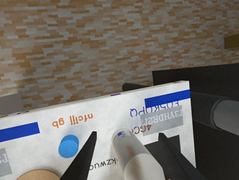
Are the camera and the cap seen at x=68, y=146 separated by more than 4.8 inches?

yes

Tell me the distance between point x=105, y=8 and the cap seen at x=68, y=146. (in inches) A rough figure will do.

about 44 inches

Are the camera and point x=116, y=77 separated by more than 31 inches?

yes

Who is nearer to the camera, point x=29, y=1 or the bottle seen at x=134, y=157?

the bottle seen at x=134, y=157

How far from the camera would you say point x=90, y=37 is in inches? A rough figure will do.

about 41 inches

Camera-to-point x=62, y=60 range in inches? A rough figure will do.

about 40 inches

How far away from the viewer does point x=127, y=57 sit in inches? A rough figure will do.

about 45 inches

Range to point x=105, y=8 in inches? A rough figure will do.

about 42 inches

